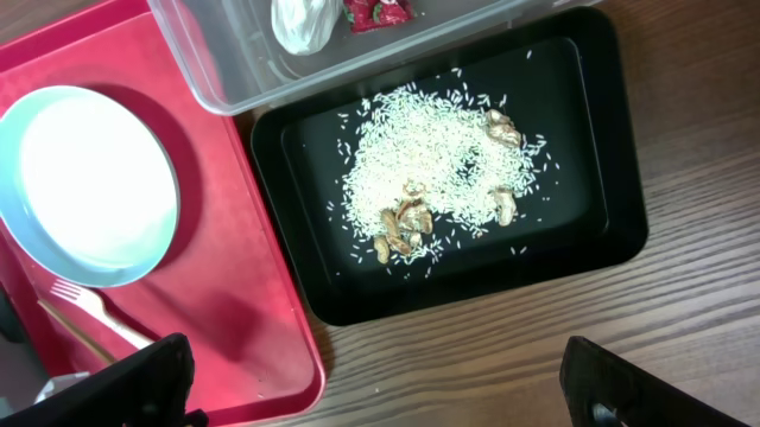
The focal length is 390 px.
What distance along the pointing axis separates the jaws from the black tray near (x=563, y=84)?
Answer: 24.1cm more.
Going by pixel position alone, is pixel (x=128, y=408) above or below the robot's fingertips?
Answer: In the image, pixel (x=128, y=408) is below the robot's fingertips.
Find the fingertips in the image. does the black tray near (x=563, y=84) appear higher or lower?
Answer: The black tray near (x=563, y=84) is higher in the image.
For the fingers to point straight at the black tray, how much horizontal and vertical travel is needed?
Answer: Slide 14.4cm to the right and 3.8cm up.
